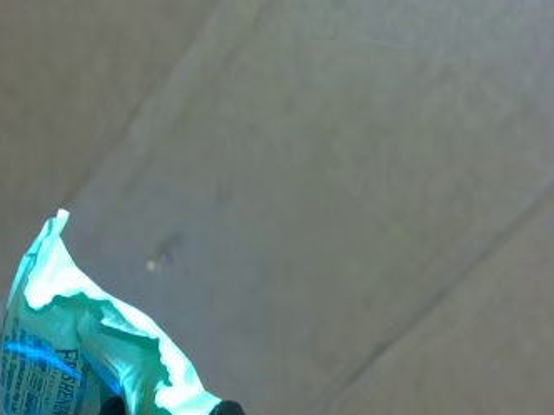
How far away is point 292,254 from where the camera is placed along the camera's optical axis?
22.4cm

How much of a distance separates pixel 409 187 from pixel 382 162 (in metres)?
0.014

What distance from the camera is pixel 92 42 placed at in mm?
206

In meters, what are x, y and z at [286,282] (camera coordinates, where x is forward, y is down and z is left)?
(0.227, 0.031, -0.003)

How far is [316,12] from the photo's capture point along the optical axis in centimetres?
20.5

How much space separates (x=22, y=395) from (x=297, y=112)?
0.148m

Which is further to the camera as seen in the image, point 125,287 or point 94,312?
point 125,287

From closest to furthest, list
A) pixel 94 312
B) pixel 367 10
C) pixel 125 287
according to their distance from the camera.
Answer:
pixel 94 312
pixel 367 10
pixel 125 287

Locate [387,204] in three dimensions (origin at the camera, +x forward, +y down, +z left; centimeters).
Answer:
(22.1, -0.1, -4.2)

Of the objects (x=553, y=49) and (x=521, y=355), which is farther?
(x=521, y=355)

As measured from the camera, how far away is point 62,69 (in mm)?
207

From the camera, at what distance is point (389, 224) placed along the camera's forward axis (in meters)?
0.222

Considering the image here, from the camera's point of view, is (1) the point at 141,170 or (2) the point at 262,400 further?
(2) the point at 262,400

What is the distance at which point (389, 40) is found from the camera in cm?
20.8

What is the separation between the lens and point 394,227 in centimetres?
22.3

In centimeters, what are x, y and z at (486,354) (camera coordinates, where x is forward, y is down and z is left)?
(23.4, 6.0, -8.4)

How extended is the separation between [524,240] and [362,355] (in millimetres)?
77

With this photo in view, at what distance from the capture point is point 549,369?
9.28 inches

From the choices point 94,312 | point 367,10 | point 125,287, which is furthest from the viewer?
point 125,287

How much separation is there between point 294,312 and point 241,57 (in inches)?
4.15

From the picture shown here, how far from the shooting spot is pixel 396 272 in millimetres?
226

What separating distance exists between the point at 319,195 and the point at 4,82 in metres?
0.136

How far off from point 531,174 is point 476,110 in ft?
0.105
